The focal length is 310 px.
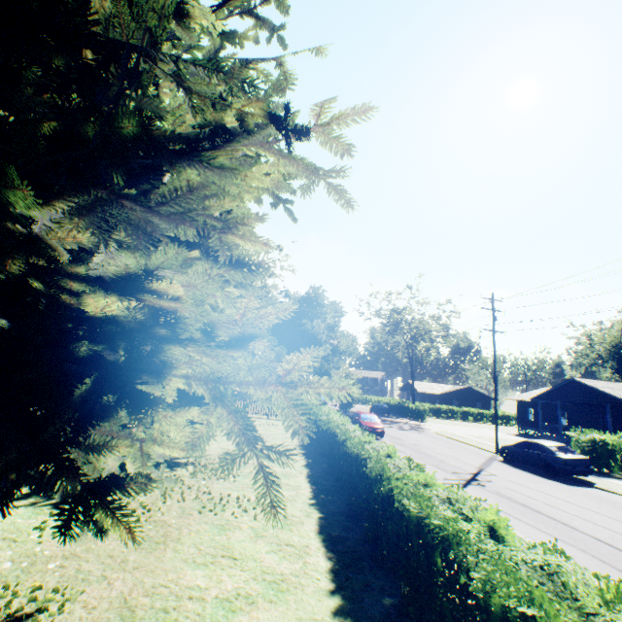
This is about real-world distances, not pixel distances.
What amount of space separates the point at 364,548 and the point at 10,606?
5984mm

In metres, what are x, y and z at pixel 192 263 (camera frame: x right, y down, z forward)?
(-1.94, -0.78, 5.12)

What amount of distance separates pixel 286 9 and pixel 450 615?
11274 millimetres

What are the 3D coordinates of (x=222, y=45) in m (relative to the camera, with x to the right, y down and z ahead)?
(-1.99, -5.94, 6.95)

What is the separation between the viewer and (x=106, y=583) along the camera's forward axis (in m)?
4.86

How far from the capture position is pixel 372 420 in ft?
80.3

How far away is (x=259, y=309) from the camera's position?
5395 mm

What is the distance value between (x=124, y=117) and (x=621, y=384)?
4213 centimetres

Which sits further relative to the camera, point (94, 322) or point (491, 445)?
point (491, 445)

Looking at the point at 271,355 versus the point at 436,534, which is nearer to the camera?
the point at 271,355

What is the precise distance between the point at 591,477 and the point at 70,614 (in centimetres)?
2300

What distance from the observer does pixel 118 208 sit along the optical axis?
3.25 metres

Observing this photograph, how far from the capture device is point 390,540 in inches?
236

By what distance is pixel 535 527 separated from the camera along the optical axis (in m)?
9.18

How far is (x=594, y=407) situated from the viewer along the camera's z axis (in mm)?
32938

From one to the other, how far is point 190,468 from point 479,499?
9556 mm

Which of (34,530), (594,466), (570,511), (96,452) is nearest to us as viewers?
(96,452)

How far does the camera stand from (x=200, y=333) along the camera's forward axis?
2955 mm

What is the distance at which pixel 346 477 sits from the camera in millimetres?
9672

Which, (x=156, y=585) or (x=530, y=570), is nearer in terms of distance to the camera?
(x=530, y=570)

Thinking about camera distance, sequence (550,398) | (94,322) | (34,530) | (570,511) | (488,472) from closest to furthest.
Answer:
1. (94,322)
2. (34,530)
3. (570,511)
4. (488,472)
5. (550,398)

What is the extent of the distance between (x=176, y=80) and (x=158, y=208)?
122cm

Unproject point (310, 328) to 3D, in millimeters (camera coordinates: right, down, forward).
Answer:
(-105, 3671, 67125)
